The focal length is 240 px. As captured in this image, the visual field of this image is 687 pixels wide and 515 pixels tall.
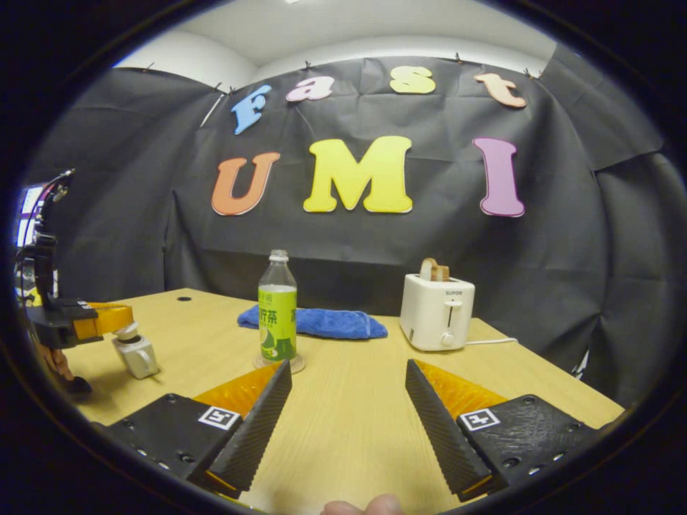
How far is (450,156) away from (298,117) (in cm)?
64.5

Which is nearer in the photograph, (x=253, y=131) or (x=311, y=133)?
(x=311, y=133)

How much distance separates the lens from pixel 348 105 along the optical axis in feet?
2.447

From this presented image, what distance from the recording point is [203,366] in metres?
0.288

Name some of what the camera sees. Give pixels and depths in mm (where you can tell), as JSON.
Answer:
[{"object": "wooden table", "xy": [351, 422], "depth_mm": 207}, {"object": "water bottle", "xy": [278, 310]}, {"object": "folded blue towel", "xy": [322, 322], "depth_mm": 560}, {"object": "white toaster", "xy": [436, 313], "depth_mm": 404}]

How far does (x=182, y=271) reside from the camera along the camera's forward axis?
2.939ft

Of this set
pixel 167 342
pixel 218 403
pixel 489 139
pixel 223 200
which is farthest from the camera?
pixel 223 200

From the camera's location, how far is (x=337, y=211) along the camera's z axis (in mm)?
697

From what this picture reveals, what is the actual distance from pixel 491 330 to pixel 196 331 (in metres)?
0.769

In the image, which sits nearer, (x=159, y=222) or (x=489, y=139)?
(x=489, y=139)

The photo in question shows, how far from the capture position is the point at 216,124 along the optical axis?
0.937 meters

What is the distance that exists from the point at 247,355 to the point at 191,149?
4.185ft

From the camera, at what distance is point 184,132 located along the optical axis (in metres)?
0.878

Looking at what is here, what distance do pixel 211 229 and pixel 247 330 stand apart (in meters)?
0.566

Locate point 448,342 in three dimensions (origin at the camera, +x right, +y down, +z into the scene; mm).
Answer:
(210, 195, 396)

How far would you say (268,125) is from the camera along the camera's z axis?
0.835 m

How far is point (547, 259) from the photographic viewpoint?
49.9 cm

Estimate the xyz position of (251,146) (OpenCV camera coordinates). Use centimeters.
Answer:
(-40.8, -55.5, 83.7)
